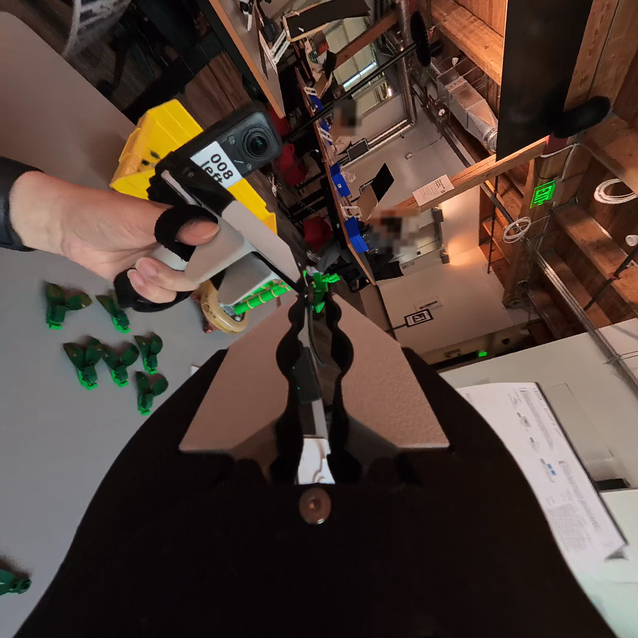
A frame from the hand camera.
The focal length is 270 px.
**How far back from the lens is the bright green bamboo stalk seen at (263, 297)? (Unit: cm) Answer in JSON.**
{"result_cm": 45.0}

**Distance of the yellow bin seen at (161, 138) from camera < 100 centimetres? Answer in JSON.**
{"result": true}

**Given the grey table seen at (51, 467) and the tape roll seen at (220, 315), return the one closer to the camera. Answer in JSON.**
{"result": "grey table"}

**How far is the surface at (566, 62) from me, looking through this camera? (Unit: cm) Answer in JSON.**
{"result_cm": 231.0}

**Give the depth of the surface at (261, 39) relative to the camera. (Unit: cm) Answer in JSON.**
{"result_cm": 157.0}

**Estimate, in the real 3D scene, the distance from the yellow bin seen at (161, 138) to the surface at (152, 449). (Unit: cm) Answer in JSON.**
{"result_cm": 62.3}

